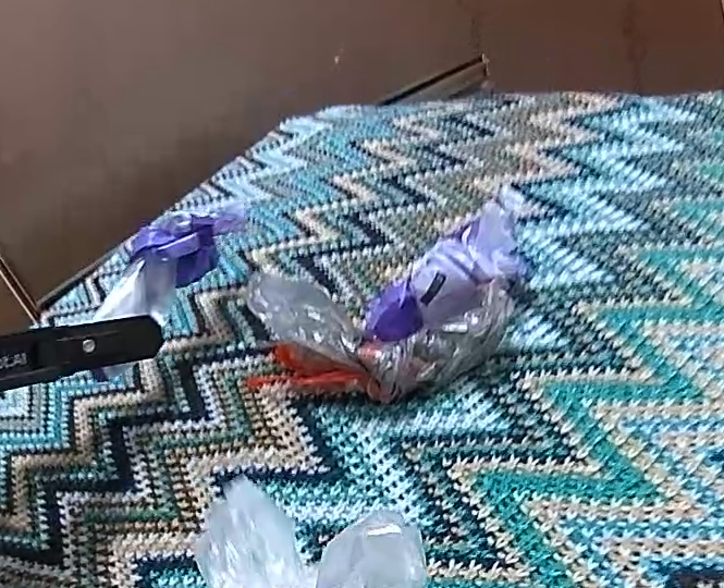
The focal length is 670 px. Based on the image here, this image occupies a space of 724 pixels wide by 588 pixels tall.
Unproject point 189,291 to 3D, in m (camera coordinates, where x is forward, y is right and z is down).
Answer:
(0.376, -0.097, -0.003)

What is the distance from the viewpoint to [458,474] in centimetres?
20.4

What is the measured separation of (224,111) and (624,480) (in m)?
0.548

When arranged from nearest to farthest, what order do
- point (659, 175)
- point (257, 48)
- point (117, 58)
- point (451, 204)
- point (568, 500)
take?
1. point (568, 500)
2. point (659, 175)
3. point (451, 204)
4. point (117, 58)
5. point (257, 48)

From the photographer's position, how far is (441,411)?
0.231 metres

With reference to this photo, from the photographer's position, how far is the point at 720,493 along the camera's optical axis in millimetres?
165

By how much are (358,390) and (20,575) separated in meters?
0.156

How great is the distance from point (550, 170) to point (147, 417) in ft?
0.797

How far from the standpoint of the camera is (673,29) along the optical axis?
0.953m

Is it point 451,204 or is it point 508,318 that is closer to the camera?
point 508,318

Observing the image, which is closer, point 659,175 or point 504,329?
point 504,329

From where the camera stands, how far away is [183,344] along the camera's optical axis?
33.0 centimetres

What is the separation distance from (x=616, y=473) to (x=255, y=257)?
0.251m

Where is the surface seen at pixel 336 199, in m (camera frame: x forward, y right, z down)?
(0.411, -0.015, -0.058)

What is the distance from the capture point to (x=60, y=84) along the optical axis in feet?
1.769

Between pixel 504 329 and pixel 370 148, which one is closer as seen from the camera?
pixel 504 329

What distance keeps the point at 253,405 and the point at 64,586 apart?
0.105m

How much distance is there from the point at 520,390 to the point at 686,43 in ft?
3.331

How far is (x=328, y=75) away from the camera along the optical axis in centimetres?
68.1

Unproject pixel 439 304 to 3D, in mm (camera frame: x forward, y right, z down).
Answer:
(246, 28, 3)

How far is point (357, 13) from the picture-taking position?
26.56 inches

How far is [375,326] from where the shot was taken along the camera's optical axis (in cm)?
25.5

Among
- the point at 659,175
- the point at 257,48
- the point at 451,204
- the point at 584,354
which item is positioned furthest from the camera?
the point at 257,48
